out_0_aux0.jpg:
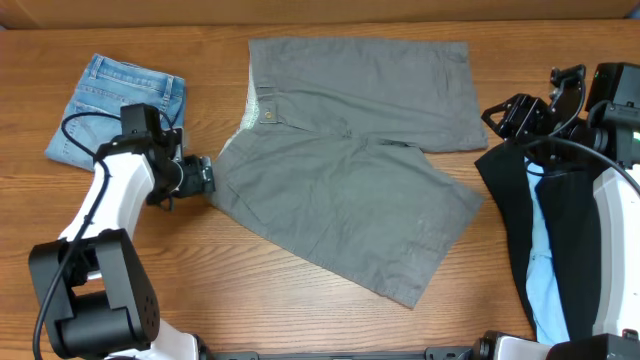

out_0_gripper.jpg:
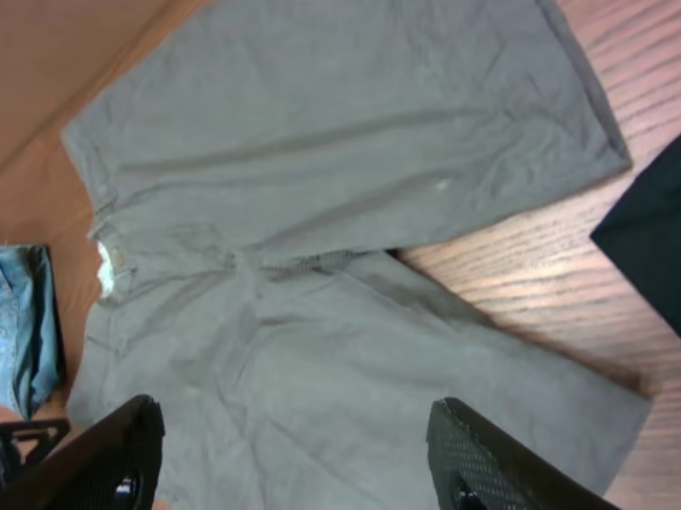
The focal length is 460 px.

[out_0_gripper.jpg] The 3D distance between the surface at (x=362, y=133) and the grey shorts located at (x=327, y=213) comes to 0.068 metres.
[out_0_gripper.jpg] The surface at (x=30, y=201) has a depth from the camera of 0.654 metres.
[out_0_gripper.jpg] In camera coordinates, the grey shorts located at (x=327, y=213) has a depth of 0.378 metres.
